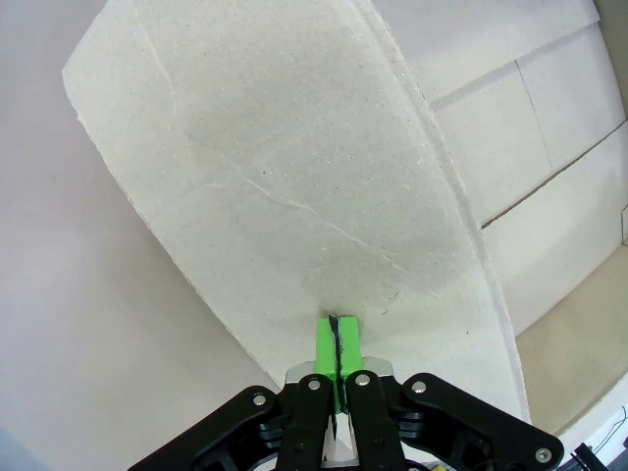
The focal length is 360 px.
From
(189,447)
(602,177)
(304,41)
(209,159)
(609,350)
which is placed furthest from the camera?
(602,177)

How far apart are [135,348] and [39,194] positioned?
5.02 inches

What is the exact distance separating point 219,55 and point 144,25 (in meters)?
0.034

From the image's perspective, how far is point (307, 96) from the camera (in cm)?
10.6

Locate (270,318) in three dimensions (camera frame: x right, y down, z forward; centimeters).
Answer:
(-1.8, 3.3, 14.8)

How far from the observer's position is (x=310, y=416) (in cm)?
8.7

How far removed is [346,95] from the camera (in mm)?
104

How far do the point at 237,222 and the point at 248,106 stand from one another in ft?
0.140

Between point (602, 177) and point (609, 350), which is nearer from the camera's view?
point (609, 350)

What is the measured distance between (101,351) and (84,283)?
58 mm

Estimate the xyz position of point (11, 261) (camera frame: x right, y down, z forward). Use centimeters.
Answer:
(-21.9, 1.6, 19.2)

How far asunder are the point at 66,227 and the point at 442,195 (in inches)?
8.58

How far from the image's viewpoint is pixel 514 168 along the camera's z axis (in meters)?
0.222

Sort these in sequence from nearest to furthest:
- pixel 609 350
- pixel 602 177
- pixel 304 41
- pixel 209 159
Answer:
pixel 304 41 < pixel 209 159 < pixel 609 350 < pixel 602 177

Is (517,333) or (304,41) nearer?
(304,41)

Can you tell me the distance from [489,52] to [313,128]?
0.168 metres

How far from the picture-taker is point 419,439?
95mm

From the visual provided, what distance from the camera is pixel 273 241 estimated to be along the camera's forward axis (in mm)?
131

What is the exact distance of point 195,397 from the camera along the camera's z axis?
0.818 ft

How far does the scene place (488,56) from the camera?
0.633ft

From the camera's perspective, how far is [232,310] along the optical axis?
0.489 ft

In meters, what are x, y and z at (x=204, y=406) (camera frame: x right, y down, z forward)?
(-0.085, 0.132, 0.253)
